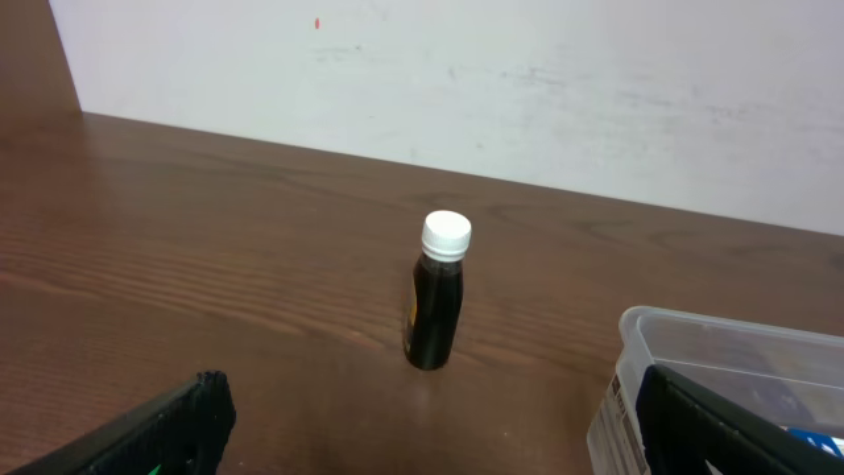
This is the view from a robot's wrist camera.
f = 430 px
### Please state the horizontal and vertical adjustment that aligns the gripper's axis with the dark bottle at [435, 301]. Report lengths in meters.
It's 0.007 meters right and 0.086 meters down in the gripper's frame.

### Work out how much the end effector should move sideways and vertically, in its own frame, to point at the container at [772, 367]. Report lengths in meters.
The in-plane displacement from the gripper axis to the container at [772, 367] amounts to 0.204 meters right and 0.105 meters down.

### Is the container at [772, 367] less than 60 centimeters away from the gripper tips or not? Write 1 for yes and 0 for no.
1

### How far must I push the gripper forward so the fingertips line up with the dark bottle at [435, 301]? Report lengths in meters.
Still 0.160 meters.

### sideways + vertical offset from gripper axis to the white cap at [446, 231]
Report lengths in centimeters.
To center the white cap at [446, 231] on the tool axis, the gripper moves 1.3 centimeters right and 3.8 centimeters down.

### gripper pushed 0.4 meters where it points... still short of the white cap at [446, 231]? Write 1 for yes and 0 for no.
0

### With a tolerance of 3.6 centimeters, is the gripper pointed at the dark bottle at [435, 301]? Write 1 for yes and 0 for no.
0

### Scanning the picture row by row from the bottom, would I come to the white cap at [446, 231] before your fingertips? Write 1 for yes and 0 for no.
0.

